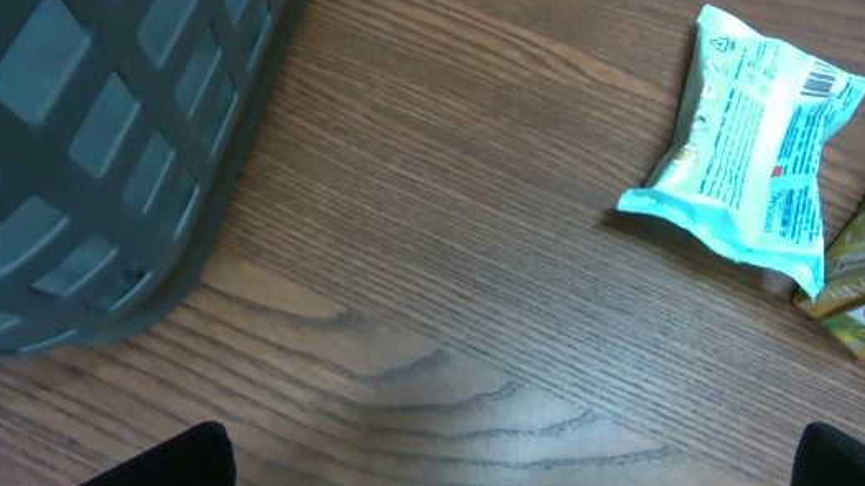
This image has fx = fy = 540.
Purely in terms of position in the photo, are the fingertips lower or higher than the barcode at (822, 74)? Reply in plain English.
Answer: The fingertips are lower in the photo.
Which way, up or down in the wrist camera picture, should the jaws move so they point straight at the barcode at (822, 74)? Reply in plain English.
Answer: For pointing at the barcode at (822, 74), the required shift in the wrist image is up.
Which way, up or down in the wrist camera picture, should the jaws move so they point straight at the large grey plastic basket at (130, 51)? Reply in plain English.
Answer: For pointing at the large grey plastic basket at (130, 51), the required shift in the wrist image is up.
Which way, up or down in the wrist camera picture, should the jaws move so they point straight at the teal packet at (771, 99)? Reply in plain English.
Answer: For pointing at the teal packet at (771, 99), the required shift in the wrist image is up.
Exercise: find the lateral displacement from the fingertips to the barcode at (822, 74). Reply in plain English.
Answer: For the fingers to line up with the barcode at (822, 74), the hand should shift 144 millimeters to the right.
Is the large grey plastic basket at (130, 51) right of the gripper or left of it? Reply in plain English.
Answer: From the hand's current position, the large grey plastic basket at (130, 51) is to the left.
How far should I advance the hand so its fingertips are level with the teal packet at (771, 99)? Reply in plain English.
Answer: The gripper's remaining advance to be level with the teal packet at (771, 99) is 172 millimeters.
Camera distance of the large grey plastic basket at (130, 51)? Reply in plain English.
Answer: In camera coordinates, the large grey plastic basket at (130, 51) has a depth of 122 millimeters.
